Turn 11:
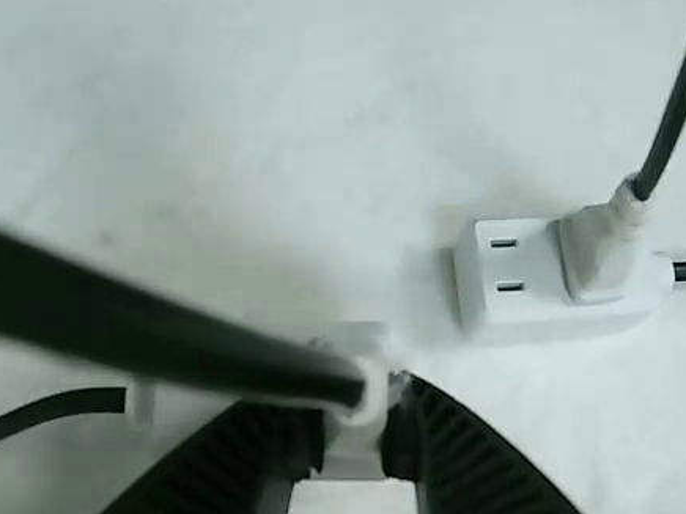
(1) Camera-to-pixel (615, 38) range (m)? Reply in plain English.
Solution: Pixel (615, 38) sits about 0.235 metres away.
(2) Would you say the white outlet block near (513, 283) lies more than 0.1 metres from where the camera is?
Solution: Yes
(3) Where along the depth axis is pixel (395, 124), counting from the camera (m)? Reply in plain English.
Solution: 0.222 metres.
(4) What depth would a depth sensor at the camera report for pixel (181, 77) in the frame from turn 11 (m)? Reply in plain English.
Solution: Estimated at 0.229 metres.
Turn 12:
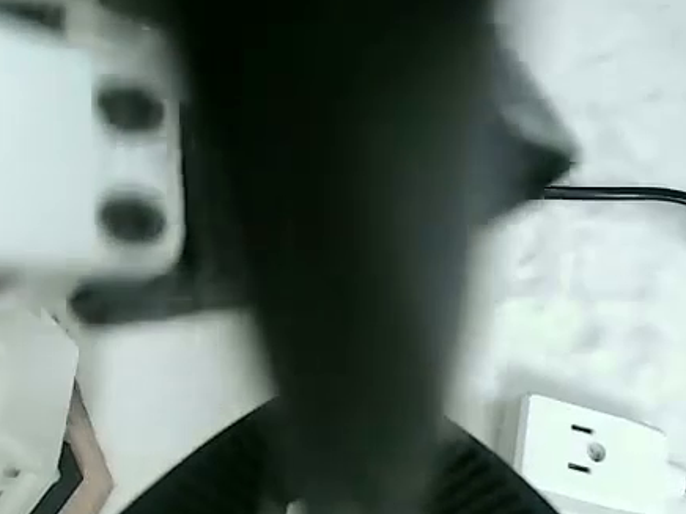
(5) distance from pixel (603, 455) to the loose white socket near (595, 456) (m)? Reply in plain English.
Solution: Approximately 0.003 metres.
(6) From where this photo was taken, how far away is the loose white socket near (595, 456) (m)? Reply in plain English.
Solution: It's roughly 0.205 metres from the lens.
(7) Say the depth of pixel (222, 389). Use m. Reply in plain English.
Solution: Close to 0.232 metres.
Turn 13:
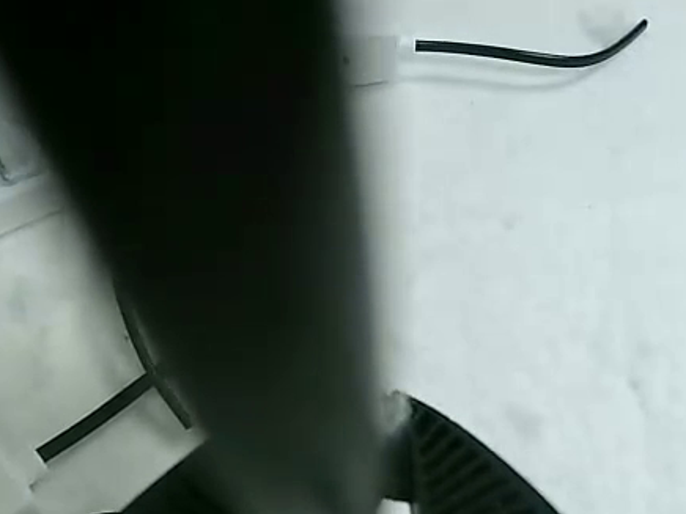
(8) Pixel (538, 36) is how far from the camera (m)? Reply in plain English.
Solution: It's 0.334 metres away.
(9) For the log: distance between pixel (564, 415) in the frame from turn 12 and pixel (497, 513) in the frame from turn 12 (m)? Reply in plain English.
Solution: Roughly 0.121 metres.
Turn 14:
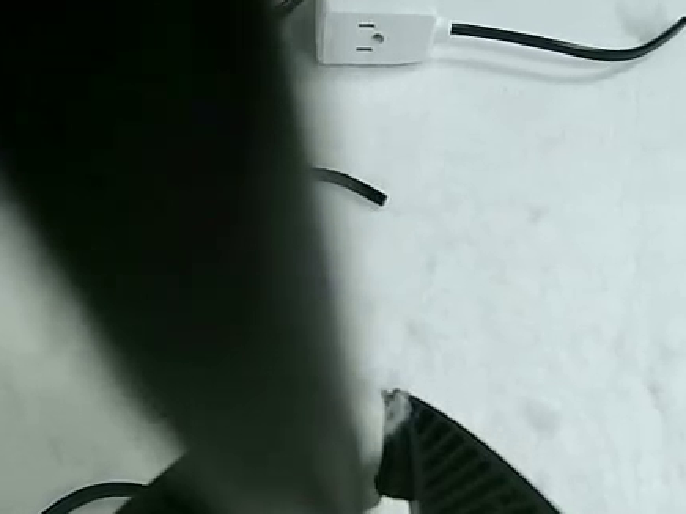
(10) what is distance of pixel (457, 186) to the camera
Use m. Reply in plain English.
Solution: It's 0.283 metres away.
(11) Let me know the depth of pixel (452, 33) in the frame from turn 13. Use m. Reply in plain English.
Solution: Depth: 0.332 metres.
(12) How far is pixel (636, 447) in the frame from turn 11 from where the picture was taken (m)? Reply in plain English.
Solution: Maybe 0.182 metres.
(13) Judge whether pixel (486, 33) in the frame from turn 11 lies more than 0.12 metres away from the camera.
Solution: Yes
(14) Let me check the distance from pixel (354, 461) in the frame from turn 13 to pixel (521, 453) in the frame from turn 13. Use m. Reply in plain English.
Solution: ~0.130 metres
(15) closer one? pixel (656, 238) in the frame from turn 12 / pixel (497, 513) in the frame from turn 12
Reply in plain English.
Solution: I'd say pixel (497, 513) in the frame from turn 12.
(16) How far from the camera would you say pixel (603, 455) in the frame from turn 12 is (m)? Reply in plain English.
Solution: It's about 0.206 metres away.
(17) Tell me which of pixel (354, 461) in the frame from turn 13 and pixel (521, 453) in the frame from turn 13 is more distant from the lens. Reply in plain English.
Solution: Pixel (521, 453) in the frame from turn 13 is the more distant one.
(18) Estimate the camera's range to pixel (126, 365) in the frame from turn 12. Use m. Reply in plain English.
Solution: The camera is 0.235 metres from pixel (126, 365) in the frame from turn 12.
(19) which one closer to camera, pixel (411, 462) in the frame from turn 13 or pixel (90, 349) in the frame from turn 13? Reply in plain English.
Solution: That's pixel (411, 462) in the frame from turn 13.
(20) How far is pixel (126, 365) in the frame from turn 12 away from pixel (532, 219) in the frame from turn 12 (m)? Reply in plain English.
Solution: roughly 0.153 metres
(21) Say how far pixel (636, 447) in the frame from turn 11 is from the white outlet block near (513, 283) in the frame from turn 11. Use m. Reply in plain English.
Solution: Around 0.056 metres, point to point.
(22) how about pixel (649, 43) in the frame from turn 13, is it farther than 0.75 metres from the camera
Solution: No
